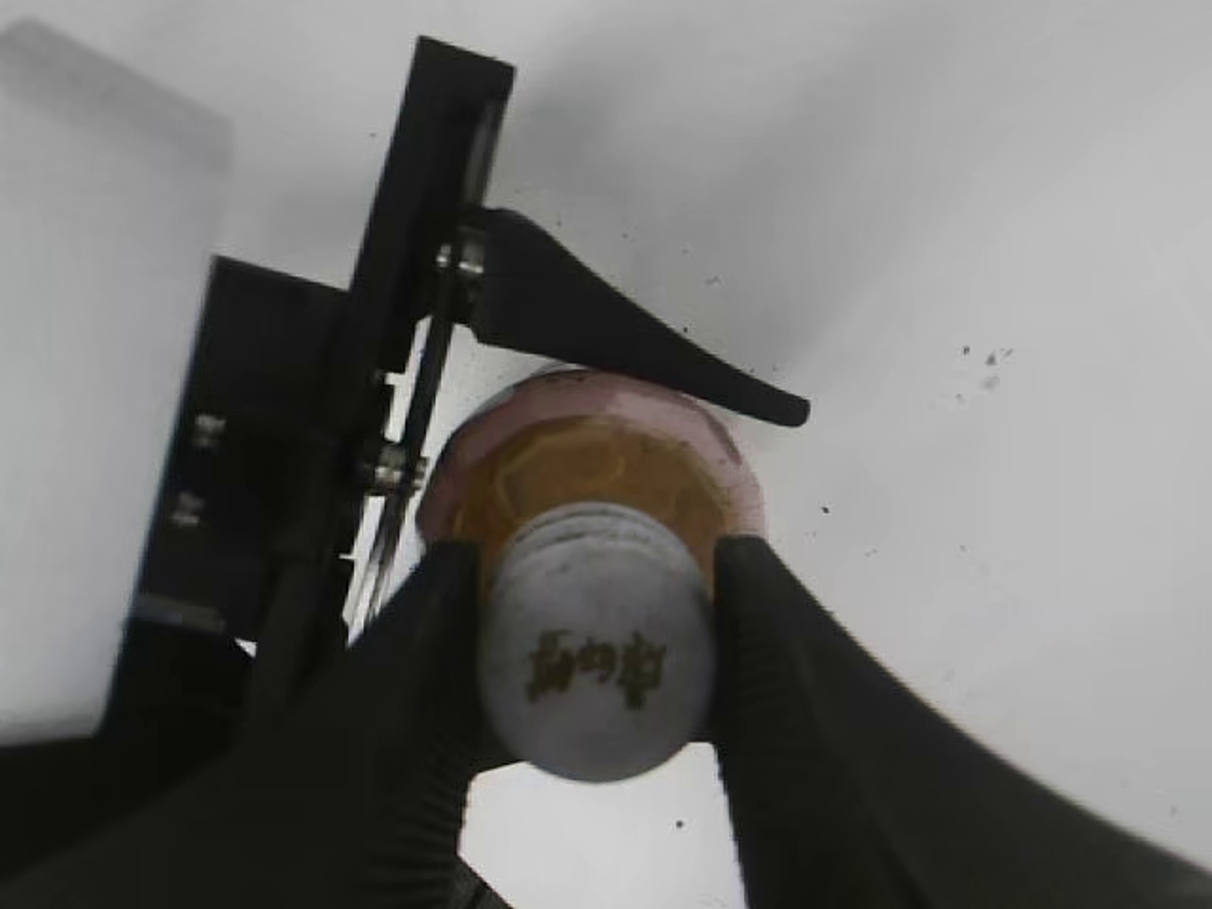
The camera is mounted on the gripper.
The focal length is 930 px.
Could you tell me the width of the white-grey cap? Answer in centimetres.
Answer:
2.8 cm
